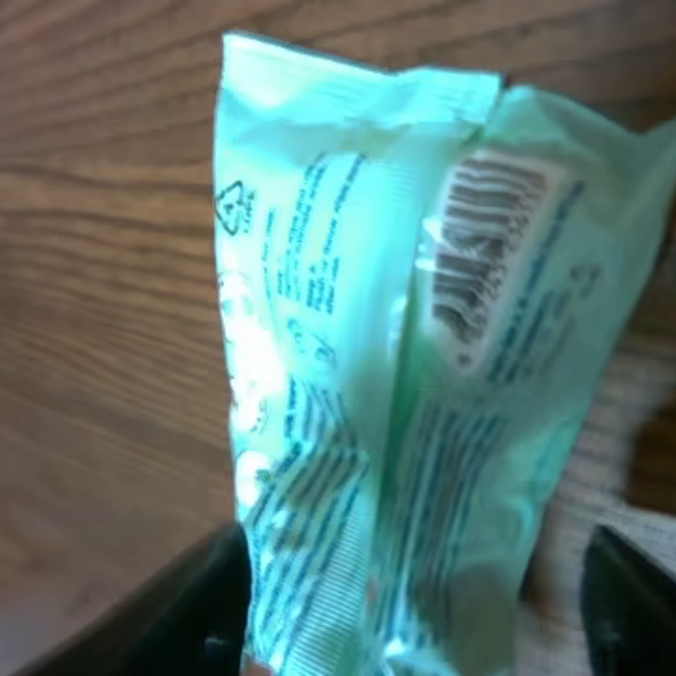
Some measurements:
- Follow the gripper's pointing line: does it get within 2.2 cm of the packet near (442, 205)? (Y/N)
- N
